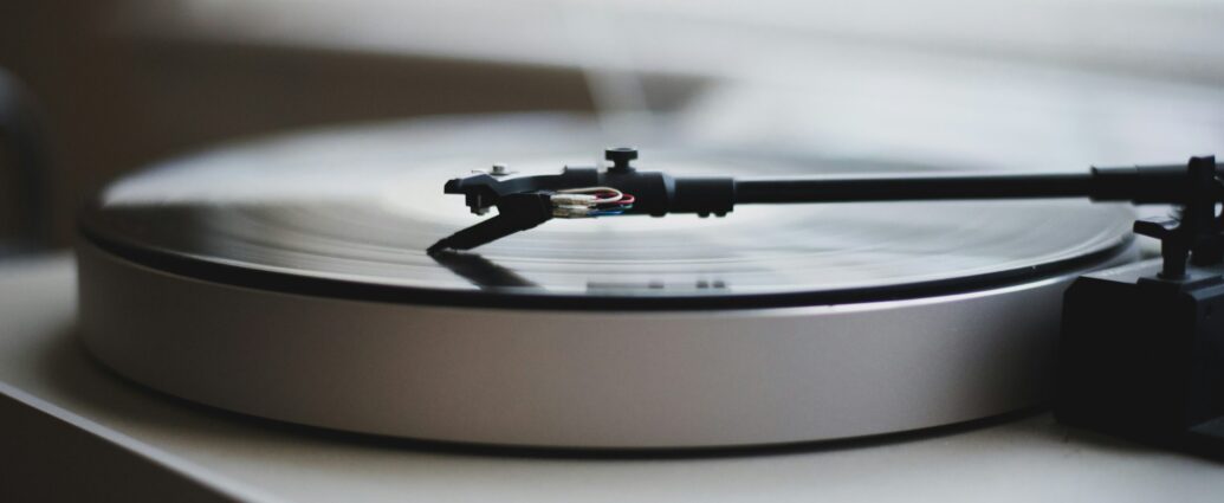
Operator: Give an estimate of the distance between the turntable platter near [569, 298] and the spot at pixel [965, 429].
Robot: Straight line: 4.7 inches.
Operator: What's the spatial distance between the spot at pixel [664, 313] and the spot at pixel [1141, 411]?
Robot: About 5.3 inches apart.
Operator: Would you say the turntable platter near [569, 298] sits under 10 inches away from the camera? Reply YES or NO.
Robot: NO.
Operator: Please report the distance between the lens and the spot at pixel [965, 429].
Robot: About 21.6 inches from the camera.
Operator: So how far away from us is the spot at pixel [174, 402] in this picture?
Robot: 22.3 inches from the camera.
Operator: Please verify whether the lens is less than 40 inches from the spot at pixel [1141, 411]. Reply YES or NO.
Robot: YES.
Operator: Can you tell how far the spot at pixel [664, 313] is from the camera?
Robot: That's 20.1 inches.
